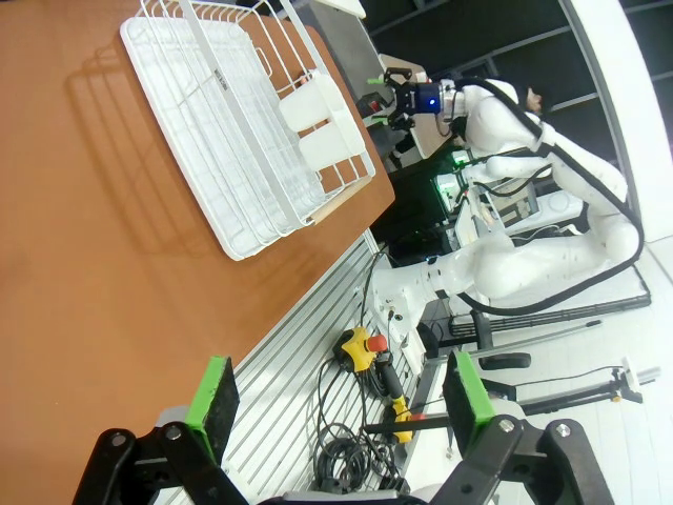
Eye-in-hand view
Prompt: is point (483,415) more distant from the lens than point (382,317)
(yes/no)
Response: no

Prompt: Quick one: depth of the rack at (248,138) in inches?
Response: 17.1 in

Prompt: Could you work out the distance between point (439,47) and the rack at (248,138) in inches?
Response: 135.0 in

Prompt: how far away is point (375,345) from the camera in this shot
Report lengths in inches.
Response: 32.9 in

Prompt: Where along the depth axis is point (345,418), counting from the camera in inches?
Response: 31.1 in

